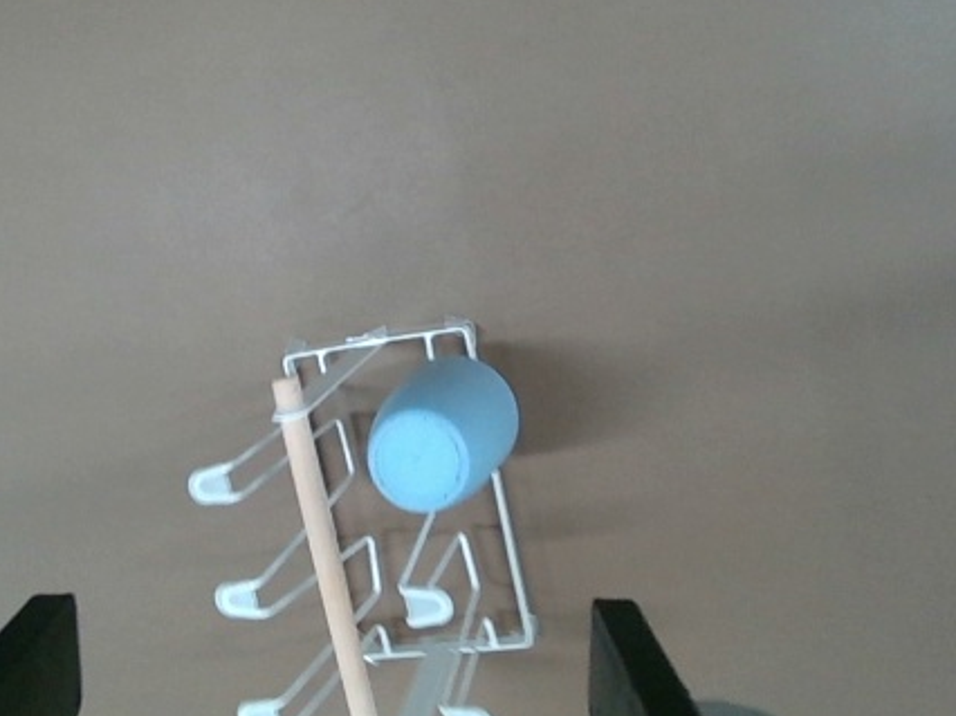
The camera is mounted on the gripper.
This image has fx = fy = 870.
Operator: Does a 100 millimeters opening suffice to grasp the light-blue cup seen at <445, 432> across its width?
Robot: Yes
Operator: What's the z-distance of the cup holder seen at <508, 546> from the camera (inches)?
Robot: About 23.5 inches
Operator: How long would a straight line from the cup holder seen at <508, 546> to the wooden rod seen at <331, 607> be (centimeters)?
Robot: About 19.3 centimeters
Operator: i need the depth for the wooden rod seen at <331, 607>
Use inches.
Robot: About 17.4 inches
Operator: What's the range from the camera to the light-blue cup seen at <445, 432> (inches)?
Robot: About 16.7 inches
